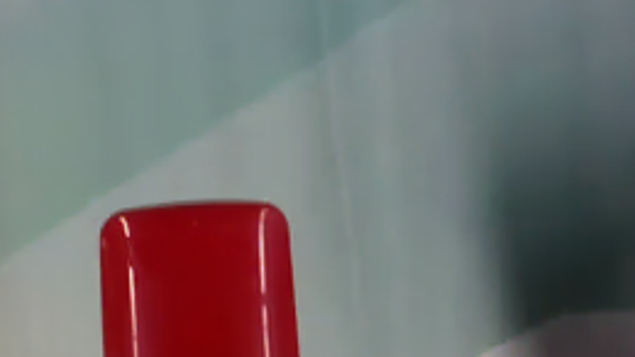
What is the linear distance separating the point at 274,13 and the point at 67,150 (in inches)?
3.36

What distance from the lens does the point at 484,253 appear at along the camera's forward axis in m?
0.40

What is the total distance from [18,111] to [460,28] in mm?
154

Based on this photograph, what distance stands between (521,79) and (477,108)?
18mm

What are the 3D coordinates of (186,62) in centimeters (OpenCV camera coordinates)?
(-4.5, -4.0, 37.6)

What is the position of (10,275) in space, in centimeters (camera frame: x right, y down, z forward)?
(-10.8, 3.4, 37.9)

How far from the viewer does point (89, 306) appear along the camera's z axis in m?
0.39

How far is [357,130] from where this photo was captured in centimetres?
38.7

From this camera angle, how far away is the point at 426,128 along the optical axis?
0.39 metres

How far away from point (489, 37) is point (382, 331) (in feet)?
0.36

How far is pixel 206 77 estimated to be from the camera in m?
0.38

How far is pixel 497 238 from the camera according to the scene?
399mm

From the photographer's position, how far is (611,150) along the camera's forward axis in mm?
400

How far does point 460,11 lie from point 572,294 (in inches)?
4.32

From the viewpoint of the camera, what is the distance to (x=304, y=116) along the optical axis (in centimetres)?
38.4

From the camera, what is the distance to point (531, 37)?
390mm

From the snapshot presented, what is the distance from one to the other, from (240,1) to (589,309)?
0.548ft

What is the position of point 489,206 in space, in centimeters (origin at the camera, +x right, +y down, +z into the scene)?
(6.1, 1.0, 39.7)
